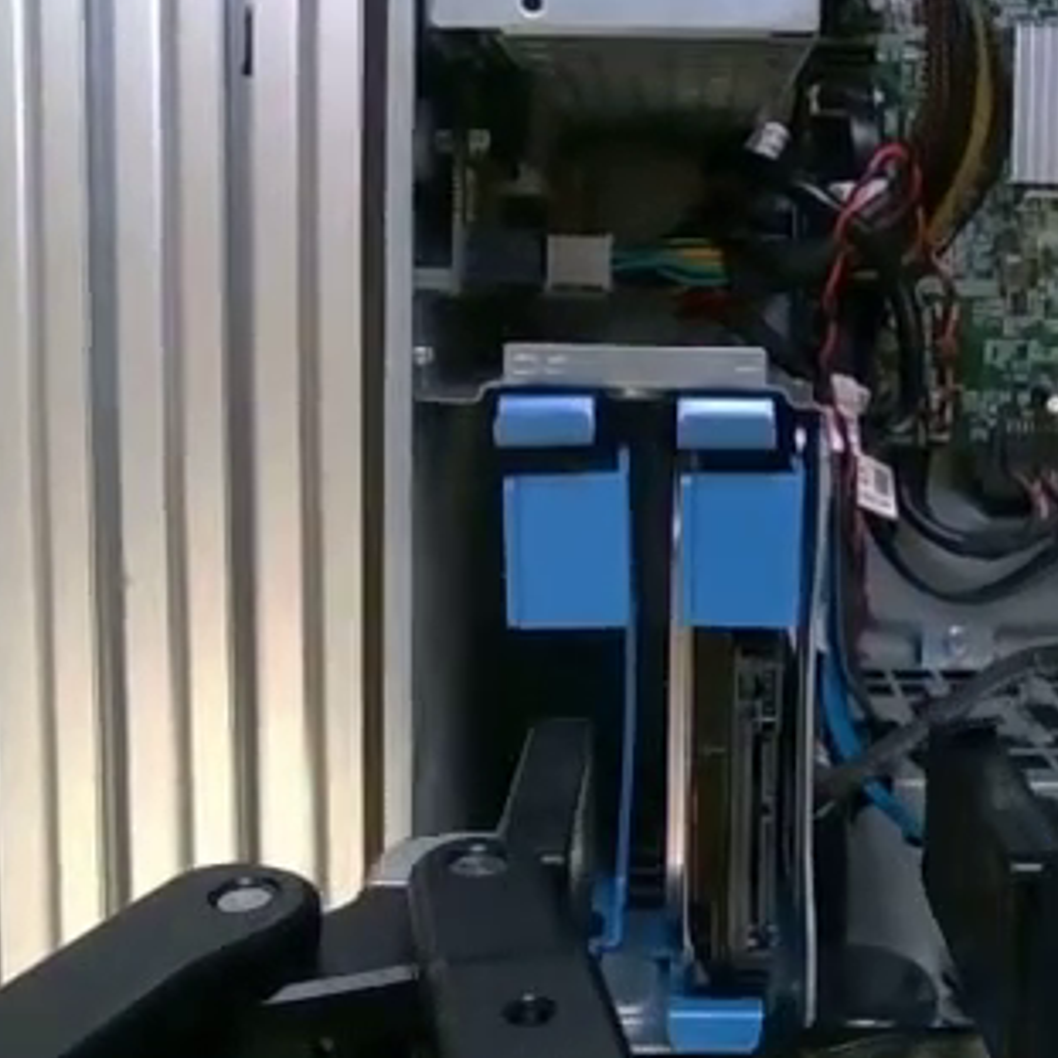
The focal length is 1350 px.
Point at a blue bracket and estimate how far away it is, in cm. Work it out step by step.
Location: (743, 508)
Endpoints: (741, 399), (741, 627)
Size in pixels = 627 - 399 = 228 px
True size: about 3.9 cm
Distance from the camera = focal length * true size / size in pixels = 1350 * 3.9 / 228 = 23.1 cm
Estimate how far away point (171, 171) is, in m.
0.38
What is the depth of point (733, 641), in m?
0.23
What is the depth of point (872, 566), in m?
0.37
